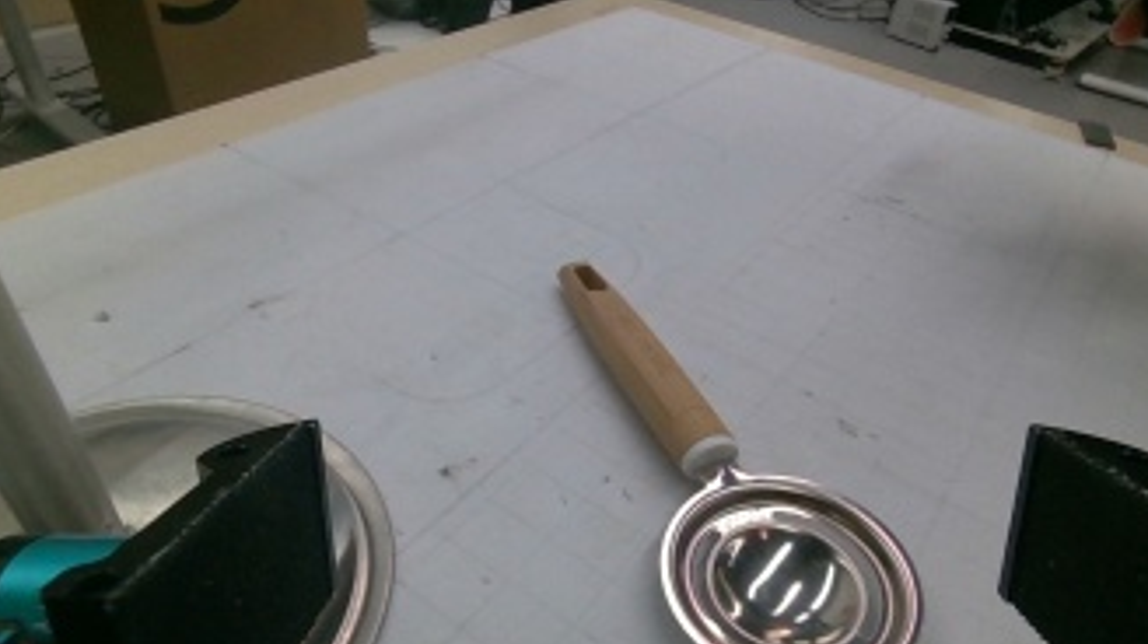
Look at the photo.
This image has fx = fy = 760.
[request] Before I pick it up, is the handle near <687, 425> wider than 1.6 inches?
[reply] no
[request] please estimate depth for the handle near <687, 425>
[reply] 9.7 inches
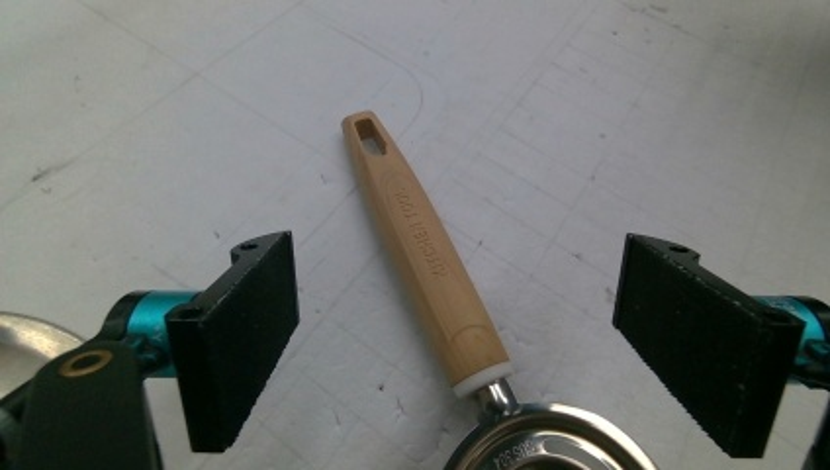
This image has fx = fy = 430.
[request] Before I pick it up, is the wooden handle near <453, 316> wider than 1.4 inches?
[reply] no
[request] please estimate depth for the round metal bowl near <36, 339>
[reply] 5.4 inches
